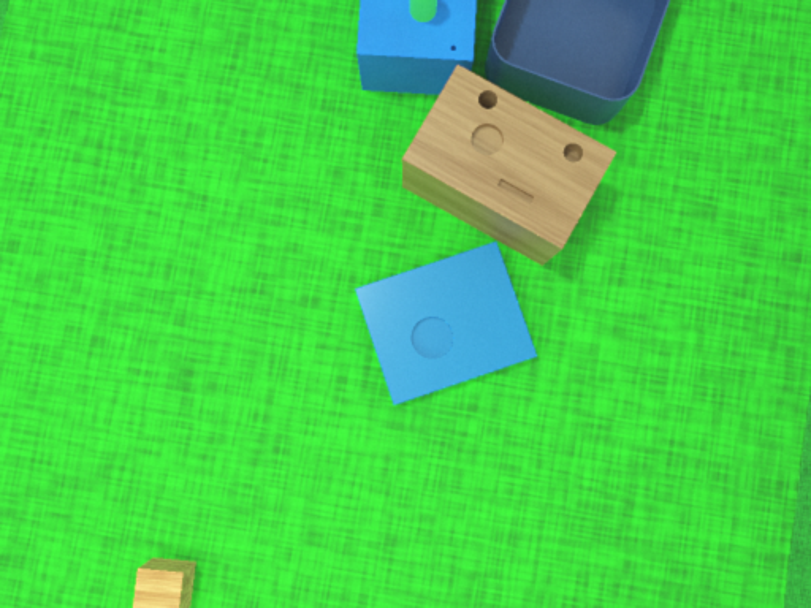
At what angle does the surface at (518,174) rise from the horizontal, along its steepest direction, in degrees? 1
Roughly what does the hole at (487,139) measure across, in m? 0.023
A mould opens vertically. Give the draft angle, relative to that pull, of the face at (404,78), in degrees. 0
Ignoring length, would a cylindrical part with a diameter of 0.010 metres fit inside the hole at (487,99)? Yes
